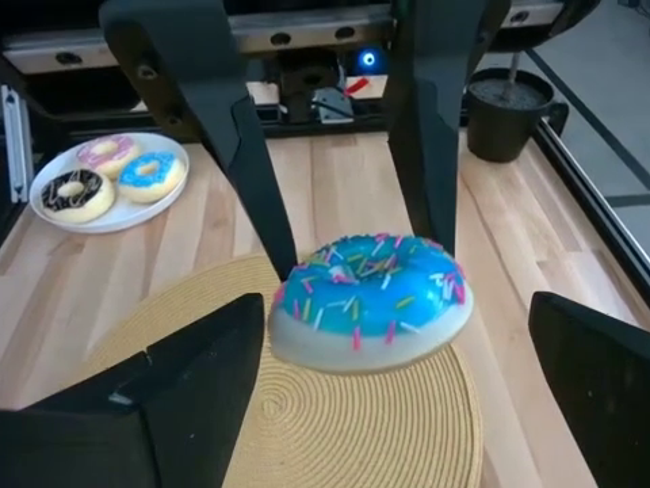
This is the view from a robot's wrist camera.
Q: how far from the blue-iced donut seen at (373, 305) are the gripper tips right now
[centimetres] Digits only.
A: 2.4
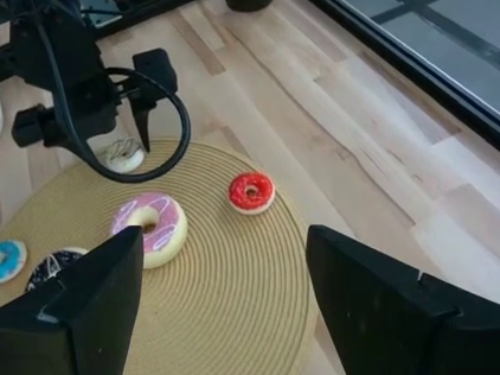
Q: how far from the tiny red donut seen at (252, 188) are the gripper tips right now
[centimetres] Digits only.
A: 30.7
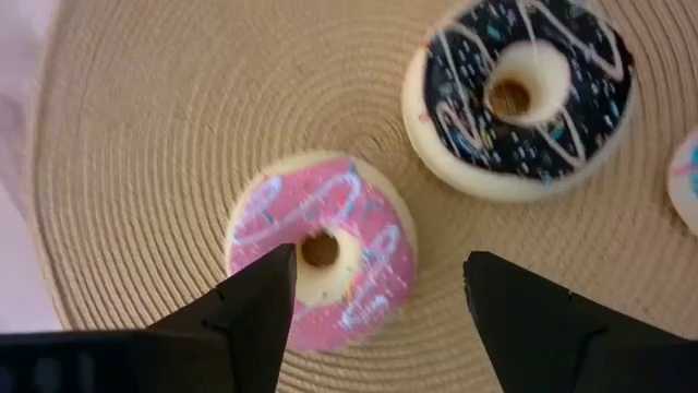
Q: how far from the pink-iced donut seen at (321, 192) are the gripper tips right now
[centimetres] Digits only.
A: 4.1
